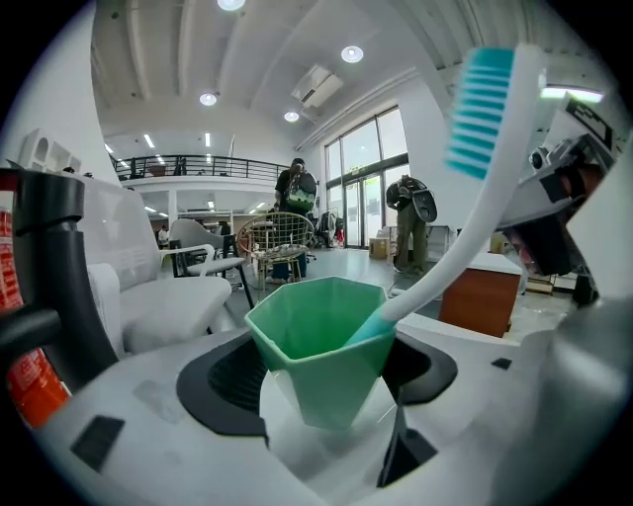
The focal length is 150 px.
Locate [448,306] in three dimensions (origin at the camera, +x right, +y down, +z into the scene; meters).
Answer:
(0.697, 0.294, 0.630)

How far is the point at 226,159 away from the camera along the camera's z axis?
14.409 feet

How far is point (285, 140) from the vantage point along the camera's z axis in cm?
524.7

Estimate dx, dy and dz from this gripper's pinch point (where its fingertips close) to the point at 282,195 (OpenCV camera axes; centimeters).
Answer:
(-42.1, -70.1, 148.9)

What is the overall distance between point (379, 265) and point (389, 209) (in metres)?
2.15

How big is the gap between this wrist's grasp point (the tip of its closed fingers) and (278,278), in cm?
174.4

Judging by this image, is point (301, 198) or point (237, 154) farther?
point (237, 154)

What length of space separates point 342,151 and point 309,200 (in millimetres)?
4782

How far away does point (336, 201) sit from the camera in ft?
17.93

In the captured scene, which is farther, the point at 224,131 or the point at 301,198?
the point at 224,131

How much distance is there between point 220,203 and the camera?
17.755 feet

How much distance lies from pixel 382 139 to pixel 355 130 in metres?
1.26

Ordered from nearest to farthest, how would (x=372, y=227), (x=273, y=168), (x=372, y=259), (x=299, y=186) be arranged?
(x=299, y=186)
(x=372, y=259)
(x=372, y=227)
(x=273, y=168)

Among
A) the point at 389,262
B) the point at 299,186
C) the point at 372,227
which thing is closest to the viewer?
the point at 299,186

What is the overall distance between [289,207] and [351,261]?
2032mm

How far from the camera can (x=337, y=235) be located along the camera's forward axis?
5.36 metres

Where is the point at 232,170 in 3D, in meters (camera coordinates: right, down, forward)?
(-3.181, -3.042, 4.676)

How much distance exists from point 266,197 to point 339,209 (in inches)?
116.87

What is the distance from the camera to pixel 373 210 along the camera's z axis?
4412 mm

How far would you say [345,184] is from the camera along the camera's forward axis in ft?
16.46

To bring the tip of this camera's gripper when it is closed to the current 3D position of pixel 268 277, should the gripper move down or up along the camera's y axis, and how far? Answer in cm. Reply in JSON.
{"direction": "down", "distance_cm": 26.8}

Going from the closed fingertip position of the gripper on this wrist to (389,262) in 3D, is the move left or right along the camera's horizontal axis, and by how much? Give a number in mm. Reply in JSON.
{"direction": "right", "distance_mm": 1425}

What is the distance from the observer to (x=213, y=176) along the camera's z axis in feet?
13.23

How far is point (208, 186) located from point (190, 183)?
60.3 cm

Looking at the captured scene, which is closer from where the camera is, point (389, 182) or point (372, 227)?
point (389, 182)

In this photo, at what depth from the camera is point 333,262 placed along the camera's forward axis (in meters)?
3.14

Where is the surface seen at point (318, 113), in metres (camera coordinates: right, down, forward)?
(-0.002, -5.164, 4.333)
